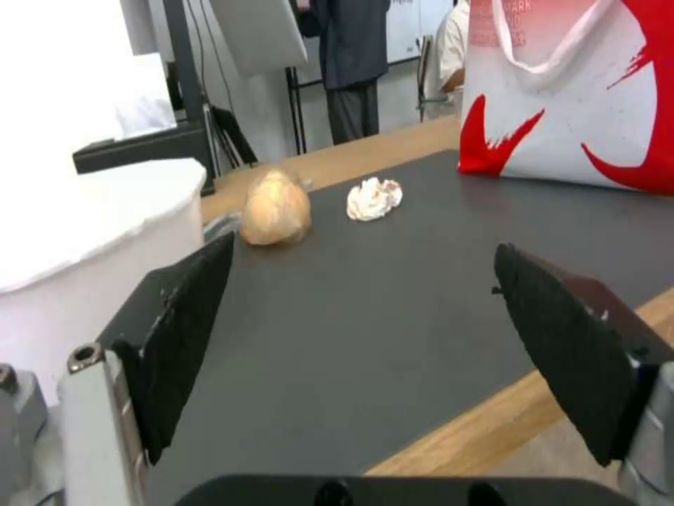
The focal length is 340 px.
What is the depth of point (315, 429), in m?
0.185
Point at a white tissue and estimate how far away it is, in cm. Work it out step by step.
Pixel: (371, 199)
Edge pixels: (347, 199), (401, 199)
Apparent size = 401 - 347 = 54 px
True size ~ 6.7 cm
Distance from the camera = focal length * true size / apparent size = 340 * 6.7 / 54 = 42.2 cm
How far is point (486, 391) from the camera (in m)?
0.188
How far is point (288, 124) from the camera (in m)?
2.978
